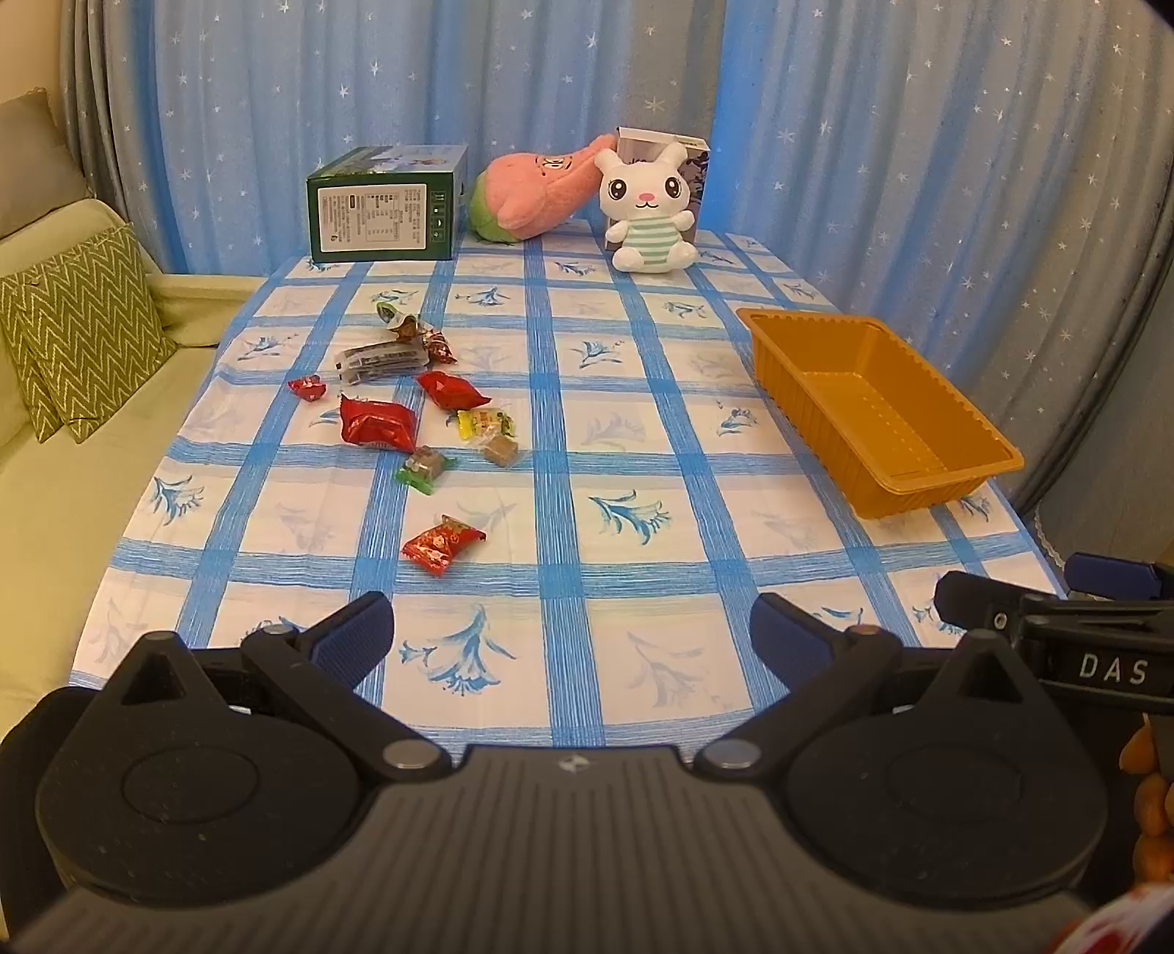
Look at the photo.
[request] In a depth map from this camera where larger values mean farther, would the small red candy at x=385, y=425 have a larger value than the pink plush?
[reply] No
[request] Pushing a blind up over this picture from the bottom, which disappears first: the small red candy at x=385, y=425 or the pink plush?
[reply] The small red candy
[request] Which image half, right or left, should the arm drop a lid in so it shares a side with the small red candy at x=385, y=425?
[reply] Left
